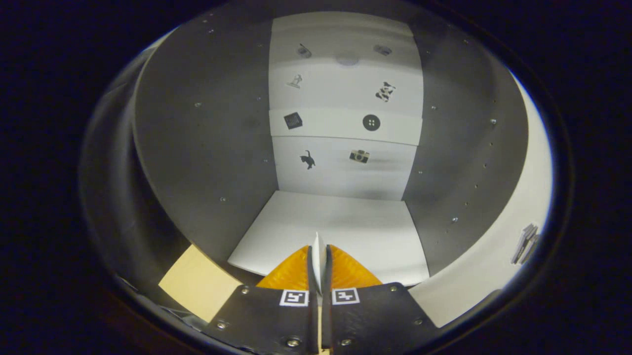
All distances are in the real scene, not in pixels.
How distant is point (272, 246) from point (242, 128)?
0.881 ft

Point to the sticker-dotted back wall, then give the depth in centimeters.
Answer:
(345,123), 35.6 centimeters

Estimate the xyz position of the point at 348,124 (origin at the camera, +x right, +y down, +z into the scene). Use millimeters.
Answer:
(69, -164, 356)

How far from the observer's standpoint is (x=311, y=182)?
1.515 ft

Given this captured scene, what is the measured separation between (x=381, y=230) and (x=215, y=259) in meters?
0.334

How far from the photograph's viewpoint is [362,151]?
38.7cm

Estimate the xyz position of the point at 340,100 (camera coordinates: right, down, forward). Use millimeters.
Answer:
(48, -223, 328)

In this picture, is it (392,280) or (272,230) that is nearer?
(392,280)

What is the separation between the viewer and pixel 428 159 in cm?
28.3

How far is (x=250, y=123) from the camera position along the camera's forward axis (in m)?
0.295

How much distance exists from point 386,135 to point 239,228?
15.88 inches

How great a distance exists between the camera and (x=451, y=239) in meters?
0.169

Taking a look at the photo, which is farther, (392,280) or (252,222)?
(252,222)

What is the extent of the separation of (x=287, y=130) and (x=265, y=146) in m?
0.072

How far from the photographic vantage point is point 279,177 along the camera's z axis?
0.468 m

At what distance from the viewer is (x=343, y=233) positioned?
320 millimetres

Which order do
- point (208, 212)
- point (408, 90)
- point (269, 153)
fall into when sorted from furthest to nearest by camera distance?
1. point (269, 153)
2. point (408, 90)
3. point (208, 212)

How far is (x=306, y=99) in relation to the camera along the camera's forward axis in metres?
0.339
